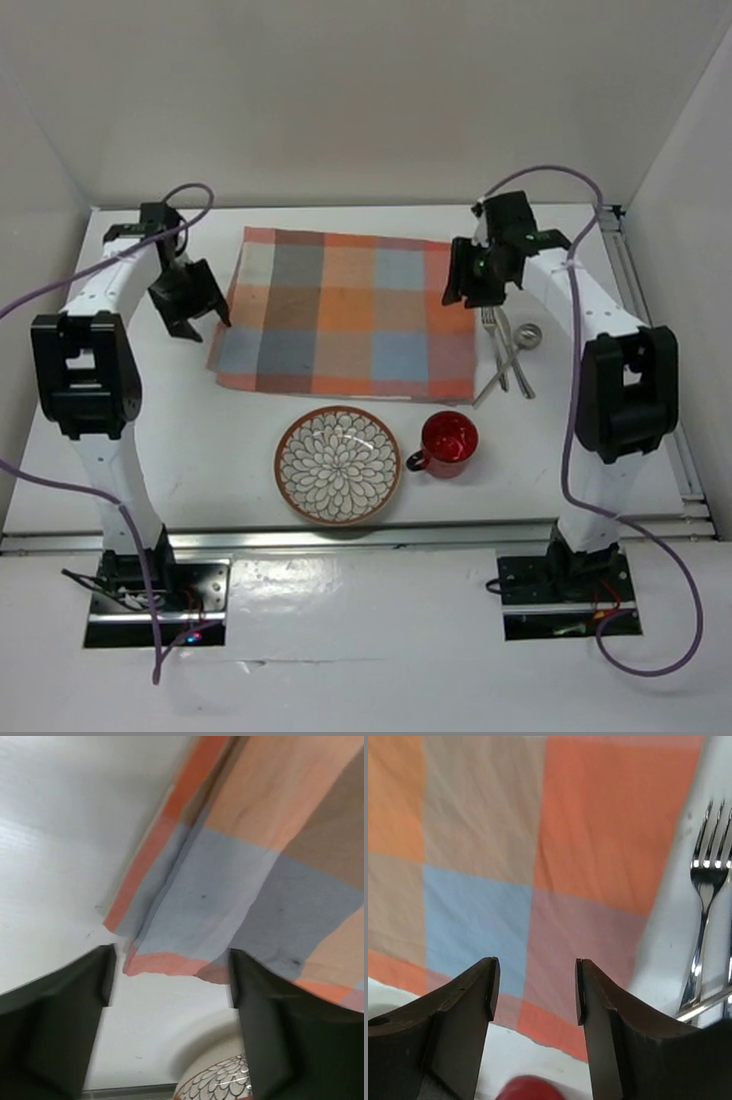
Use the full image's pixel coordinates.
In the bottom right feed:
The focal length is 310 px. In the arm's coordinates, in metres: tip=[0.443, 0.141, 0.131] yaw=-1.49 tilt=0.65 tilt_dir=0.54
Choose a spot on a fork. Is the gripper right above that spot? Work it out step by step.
Fork: at (709, 888)
Going straight down, the gripper lands at: (585, 912)
Error right in the picture ~ 0.085 m
Error up in the picture ~ 0.024 m
Picture right, in the arm's axes = (cos(yaw), sin(yaw)) = (cos(-1.49), sin(-1.49)) = (0.081, -0.997)
Picture up, in the arm's axes = (-sin(yaw), cos(yaw)) = (0.997, 0.081)
Move = error right * picture right + error up * picture up = 0.085 * (0.081, -0.997) + 0.024 * (0.997, 0.081) = (0.031, -0.083) m
New position = tip + move = (0.443, 0.141) + (0.031, -0.083) = (0.474, 0.058) m
Distance to move = sqrt(0.031**2 + (-0.083)**2) = 0.089 m
Lined up (within 0.02 m)? 0.089 >= 0.02, so no
